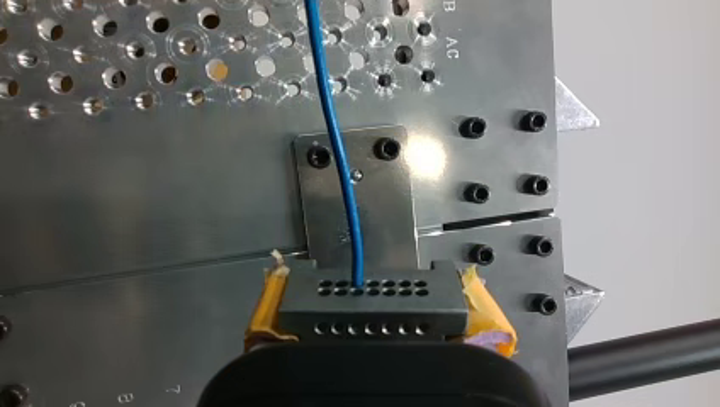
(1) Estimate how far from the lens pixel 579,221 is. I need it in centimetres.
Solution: about 29.3 cm
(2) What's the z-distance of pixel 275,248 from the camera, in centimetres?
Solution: about 22.7 cm
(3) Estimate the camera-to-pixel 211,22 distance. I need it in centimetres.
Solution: about 20.9 cm
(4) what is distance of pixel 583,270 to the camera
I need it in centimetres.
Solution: about 30.0 cm
